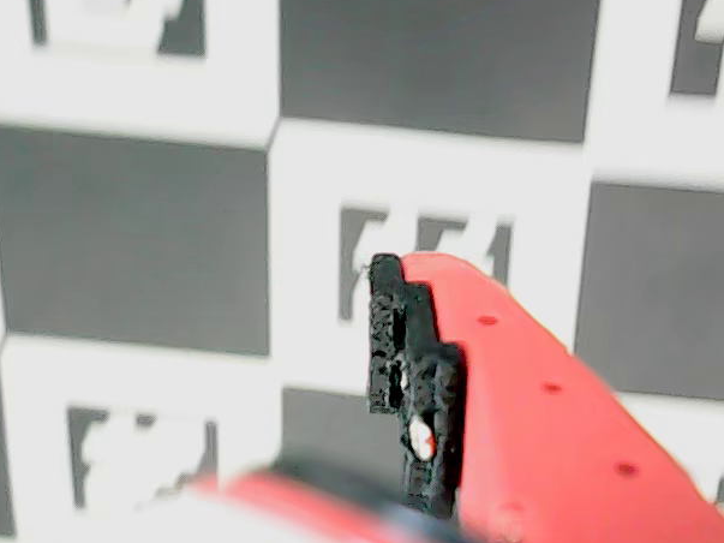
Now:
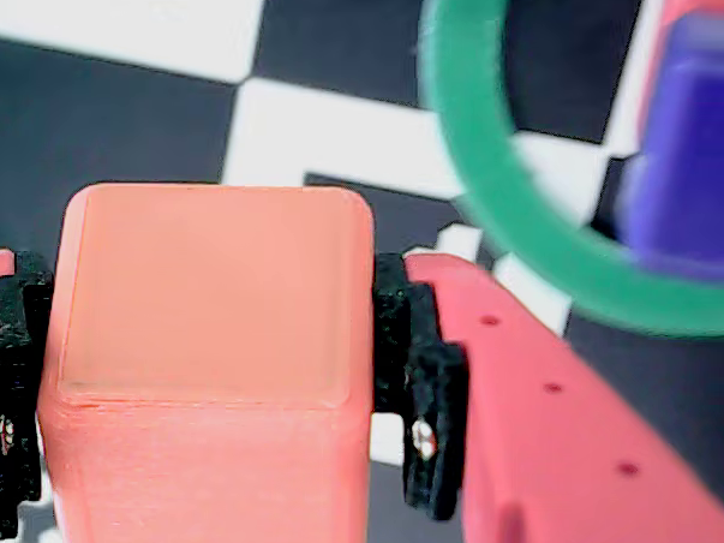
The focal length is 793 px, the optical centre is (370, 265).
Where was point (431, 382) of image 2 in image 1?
on the gripper
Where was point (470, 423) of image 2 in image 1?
on the gripper
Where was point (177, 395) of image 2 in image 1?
out of view
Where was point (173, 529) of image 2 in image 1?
out of view
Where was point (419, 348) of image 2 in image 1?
on the gripper
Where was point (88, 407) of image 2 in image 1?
out of view
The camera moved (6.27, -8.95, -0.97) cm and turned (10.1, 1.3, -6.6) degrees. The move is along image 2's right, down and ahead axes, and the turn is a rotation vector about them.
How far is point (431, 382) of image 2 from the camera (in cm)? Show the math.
Same point in image 1: it moves with the camera, so can't triangulate
Estimated depth ≈ 9.7 cm
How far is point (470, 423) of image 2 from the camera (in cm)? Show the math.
Same point in image 1: it moves with the camera, so can't triangulate
Estimated depth ≈ 9.6 cm
